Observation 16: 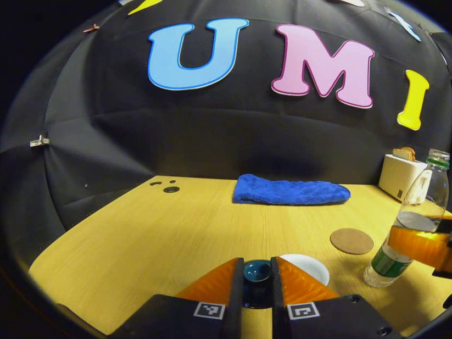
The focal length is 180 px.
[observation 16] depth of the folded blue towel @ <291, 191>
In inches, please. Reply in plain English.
About 19.0 inches from the camera.
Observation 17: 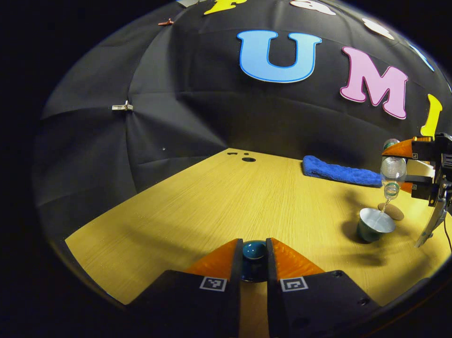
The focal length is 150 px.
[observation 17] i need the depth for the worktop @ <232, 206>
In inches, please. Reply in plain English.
Approximately 10.7 inches.
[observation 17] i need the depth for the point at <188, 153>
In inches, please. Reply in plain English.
Looks like 28.4 inches.
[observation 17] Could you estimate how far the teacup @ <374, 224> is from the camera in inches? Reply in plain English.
Somewhere near 5.7 inches.
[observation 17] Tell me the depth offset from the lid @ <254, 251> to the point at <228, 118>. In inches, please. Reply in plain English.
Around 20.0 inches, I think.
